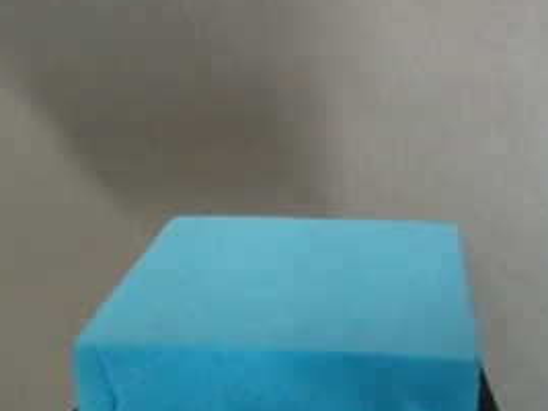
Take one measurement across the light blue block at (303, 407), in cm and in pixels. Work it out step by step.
Real size ≈ 5.9 cm
Edges: (79, 407), (475, 407)
Size in pixels = 475 - 79 = 396 px
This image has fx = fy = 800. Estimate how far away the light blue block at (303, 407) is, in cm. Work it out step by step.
Depth = focal length · real size / size in pixels = 800 · 5.9 / 396 = 11.9 cm
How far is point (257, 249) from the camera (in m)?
0.153
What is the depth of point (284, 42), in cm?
23.9
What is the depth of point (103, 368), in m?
0.118
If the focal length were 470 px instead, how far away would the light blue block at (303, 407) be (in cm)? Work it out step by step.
Depth = focal length · real size / size in pixels = 470 · 5.9 / 396 = 7.0 cm
